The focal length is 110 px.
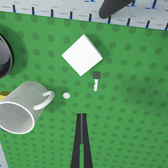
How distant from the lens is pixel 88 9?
899 mm

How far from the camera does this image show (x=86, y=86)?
29.5 cm

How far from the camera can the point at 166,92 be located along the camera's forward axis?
0.294 meters

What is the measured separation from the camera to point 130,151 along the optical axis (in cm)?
40.0

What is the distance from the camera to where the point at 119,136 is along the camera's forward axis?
370mm

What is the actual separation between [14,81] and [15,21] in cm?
14.6

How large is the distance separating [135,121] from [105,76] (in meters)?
0.175

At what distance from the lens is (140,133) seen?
36.0cm

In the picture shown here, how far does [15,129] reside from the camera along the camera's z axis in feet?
0.831

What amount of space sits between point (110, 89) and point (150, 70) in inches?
4.10

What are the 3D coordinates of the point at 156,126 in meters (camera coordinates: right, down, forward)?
(0.218, 0.128, 0.345)

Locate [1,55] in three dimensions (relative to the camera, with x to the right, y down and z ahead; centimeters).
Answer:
(-19.6, -6.8, 26.4)

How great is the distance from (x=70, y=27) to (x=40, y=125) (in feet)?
0.992

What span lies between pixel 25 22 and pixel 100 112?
28.9 cm

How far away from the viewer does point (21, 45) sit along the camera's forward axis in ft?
0.840

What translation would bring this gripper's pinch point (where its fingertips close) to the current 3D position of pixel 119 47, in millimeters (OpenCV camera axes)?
(81, -116, 121)

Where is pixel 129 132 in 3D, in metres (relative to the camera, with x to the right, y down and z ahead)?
(0.144, 0.153, 0.360)

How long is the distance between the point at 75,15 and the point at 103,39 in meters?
0.827

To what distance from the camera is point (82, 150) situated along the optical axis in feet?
1.341
